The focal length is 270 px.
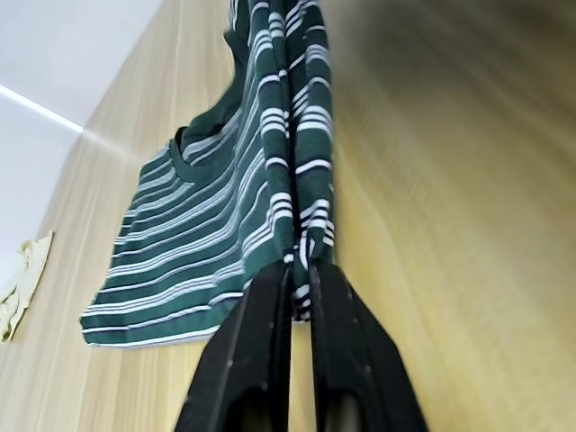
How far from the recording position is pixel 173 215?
24.5 cm

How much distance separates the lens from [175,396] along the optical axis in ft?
0.619

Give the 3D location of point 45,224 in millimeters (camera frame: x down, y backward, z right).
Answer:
(-23, -678, -615)

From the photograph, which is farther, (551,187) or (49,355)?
(49,355)

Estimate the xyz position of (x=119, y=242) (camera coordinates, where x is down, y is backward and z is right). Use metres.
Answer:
(0.009, -0.283, -0.179)

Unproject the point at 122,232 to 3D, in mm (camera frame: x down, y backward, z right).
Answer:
(-1, -290, -179)

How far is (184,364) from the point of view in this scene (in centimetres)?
18.7

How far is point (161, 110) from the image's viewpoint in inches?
16.08

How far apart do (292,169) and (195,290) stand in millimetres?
114

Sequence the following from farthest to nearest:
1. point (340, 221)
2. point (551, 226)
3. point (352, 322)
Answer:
point (340, 221) > point (551, 226) > point (352, 322)

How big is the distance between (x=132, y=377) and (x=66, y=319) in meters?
0.223

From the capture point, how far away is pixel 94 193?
1.584 ft

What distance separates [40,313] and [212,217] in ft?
1.501

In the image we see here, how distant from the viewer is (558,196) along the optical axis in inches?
3.66

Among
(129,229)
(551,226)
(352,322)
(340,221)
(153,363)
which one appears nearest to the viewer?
(352,322)

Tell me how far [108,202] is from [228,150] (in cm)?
29.8

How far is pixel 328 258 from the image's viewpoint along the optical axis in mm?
106

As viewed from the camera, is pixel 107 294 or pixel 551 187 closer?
pixel 551 187

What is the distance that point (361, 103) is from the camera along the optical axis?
160 millimetres

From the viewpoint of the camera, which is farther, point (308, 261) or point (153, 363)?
point (153, 363)

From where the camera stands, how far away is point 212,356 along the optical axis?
6.0cm

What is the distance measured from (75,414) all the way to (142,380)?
0.403ft

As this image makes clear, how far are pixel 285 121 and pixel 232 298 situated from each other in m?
0.100
